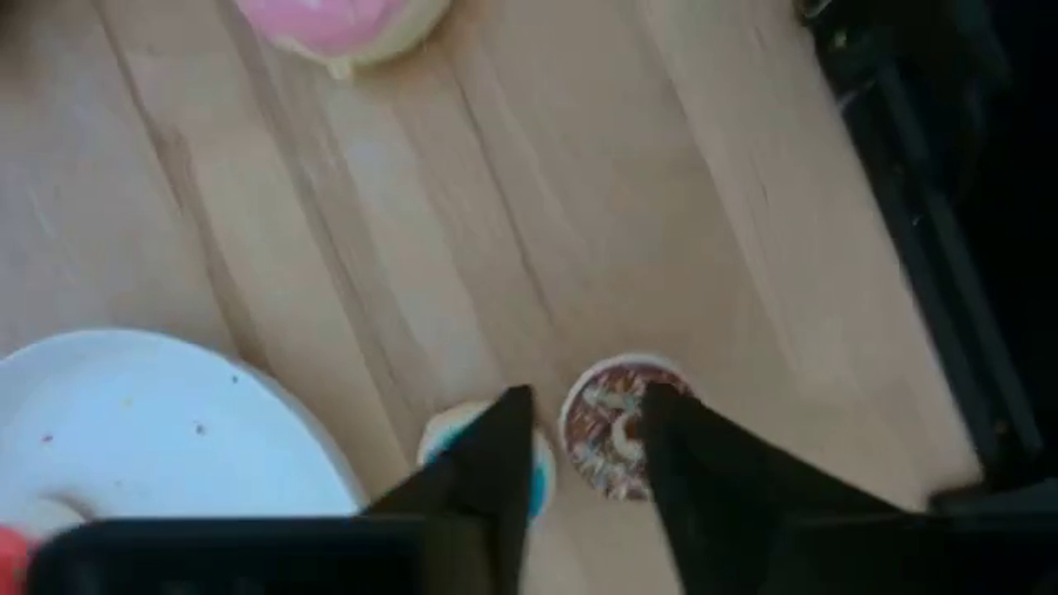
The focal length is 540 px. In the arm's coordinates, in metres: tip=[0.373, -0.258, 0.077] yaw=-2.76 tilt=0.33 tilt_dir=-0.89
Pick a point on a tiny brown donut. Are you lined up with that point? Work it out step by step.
Tiny brown donut: pixel (615, 433)
Spot straight below the gripper: (585, 348)
Offset right in the picture ≈ 0.010 m
Offset up in the picture ≈ -0.027 m
Picture right, in the arm's axes = (cos(yaw), sin(yaw)) = (cos(-2.76), sin(-2.76)) = (-0.928, -0.372)
Picture up, in the arm's axes = (-sin(yaw), cos(yaw)) = (0.372, -0.928)
Move = offset right × picture right + offset up × picture up = 0.010 × (-0.928, -0.372) + (-0.027) × (0.372, -0.928) = (-0.019, 0.021) m
Target = tip + move = (0.373, -0.258) + (-0.019, 0.021) = (0.354, -0.237) m
Length of the move = √((-0.019)² + 0.021²) = 0.028 m
Lined up (within 0.02 m)? 0.028 ≥ 0.02, so no
